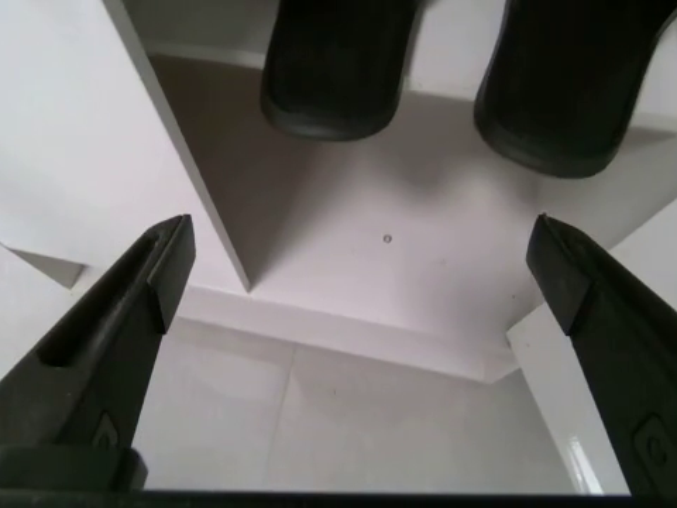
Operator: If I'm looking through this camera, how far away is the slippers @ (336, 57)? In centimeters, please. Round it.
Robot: approx. 25cm
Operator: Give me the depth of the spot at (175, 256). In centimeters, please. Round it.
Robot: approx. 12cm
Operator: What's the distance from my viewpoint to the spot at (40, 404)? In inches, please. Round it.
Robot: approx. 3in
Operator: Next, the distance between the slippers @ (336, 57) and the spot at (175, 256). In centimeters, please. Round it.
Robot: approx. 18cm
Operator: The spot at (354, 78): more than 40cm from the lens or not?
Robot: no
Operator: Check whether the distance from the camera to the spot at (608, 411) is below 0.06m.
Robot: no
